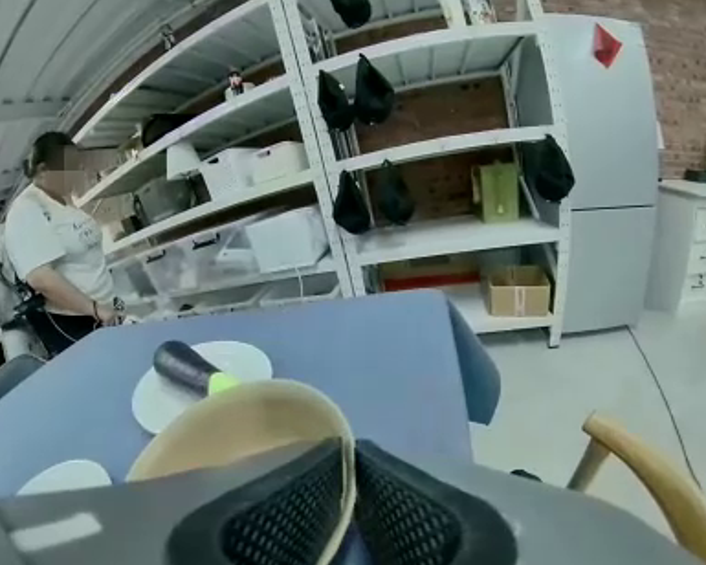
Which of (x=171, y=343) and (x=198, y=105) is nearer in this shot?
(x=171, y=343)

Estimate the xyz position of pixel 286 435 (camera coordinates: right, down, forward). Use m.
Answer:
(-0.035, 0.081, 0.132)

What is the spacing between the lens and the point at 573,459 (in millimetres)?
722

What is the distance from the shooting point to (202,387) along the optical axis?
18.0cm

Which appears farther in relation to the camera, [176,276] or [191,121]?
[176,276]

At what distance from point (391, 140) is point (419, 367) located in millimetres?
1678

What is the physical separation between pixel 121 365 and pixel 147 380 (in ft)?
0.470

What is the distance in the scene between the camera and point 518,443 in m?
0.863

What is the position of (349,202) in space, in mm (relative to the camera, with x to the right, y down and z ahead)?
(-14, -327, 1119)

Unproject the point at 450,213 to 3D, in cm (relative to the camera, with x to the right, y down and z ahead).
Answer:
(59.2, -42.5, 163.7)

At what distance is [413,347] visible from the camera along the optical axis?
22.7 centimetres

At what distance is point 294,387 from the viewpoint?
0.129 m

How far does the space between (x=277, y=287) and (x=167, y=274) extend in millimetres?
710

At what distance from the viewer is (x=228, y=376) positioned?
0.185 m

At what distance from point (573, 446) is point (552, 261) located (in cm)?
80.4

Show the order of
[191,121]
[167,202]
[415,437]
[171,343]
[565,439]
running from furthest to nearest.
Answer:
1. [167,202]
2. [191,121]
3. [565,439]
4. [171,343]
5. [415,437]

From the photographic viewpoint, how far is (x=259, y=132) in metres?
1.692

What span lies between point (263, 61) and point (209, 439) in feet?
6.763

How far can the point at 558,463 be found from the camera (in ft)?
2.406

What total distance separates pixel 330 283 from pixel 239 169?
723 mm

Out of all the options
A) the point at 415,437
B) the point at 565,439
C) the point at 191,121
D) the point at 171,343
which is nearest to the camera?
the point at 415,437

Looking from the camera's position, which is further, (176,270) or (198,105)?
(198,105)

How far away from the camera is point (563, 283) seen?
42.54 inches
